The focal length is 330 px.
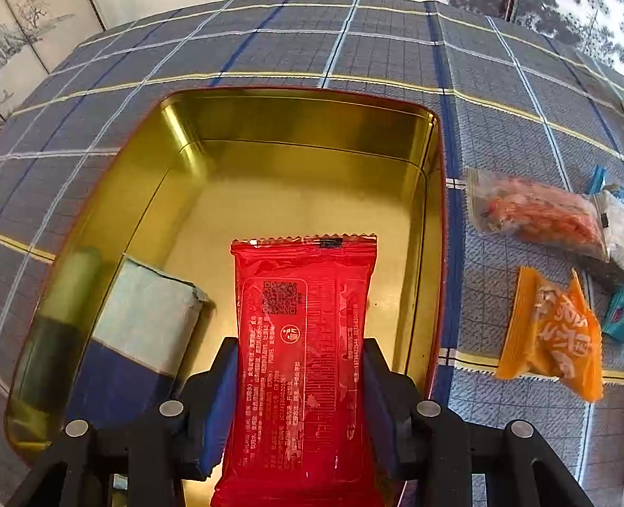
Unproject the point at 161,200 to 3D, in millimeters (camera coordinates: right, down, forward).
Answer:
(-103, -37, 205)

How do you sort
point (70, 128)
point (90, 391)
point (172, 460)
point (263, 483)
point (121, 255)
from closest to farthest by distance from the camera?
point (172, 460) < point (263, 483) < point (90, 391) < point (121, 255) < point (70, 128)

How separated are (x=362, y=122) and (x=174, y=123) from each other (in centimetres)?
12.7

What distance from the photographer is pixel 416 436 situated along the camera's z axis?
0.227 ft

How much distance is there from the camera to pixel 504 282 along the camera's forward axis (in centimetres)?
16.3

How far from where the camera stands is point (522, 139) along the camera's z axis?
0.216 metres

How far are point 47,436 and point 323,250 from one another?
0.183 metres

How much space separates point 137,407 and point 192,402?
0.077 meters

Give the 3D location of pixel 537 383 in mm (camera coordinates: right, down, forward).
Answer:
(121, 68, 134)

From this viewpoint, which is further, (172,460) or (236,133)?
(236,133)

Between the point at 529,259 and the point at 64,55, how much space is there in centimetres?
131.4

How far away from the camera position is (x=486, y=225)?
17.5 cm

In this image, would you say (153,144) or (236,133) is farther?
(236,133)

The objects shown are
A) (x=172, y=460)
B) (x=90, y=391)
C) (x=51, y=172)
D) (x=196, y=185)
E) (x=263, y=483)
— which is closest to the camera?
(x=172, y=460)

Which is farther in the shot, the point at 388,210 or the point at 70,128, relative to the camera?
the point at 70,128

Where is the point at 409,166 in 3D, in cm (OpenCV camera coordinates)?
(6.4, -5.7, 20.1)

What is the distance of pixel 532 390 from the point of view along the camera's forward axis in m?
0.132

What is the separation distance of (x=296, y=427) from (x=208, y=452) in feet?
0.127

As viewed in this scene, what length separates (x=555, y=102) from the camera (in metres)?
0.244

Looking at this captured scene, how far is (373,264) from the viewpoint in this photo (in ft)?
0.435

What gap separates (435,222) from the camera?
0.138 m

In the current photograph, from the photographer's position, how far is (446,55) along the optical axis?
0.277 m
